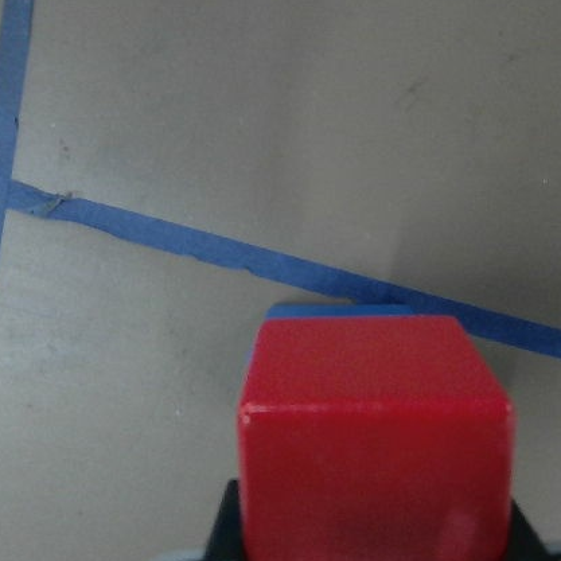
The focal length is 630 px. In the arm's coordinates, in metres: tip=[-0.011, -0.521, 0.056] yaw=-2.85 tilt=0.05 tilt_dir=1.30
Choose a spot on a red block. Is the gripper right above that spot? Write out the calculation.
Red block: at (377, 420)
Where the gripper would land: (362, 511)
Offset right in the image ~ 0.002 m
Offset up in the image ~ 0.037 m
Image right, in the arm's axes = (cos(yaw), sin(yaw)) = (cos(-2.85), sin(-2.85)) = (-0.958, -0.287)
Image up, in the arm's axes = (-sin(yaw), cos(yaw)) = (0.287, -0.958)
Move = offset right * image right + offset up * image up = 0.002 * (-0.958, -0.287) + 0.037 * (0.287, -0.958) = (0.009, -0.036) m
Goal = tip + move = (-0.011, -0.521) + (0.009, -0.036) = (-0.002, -0.557) m
Length of the move = sqrt(0.009**2 + (-0.036)**2) = 0.037 m
Lined up (within 0.02 m)? 0.037 >= 0.02, so no
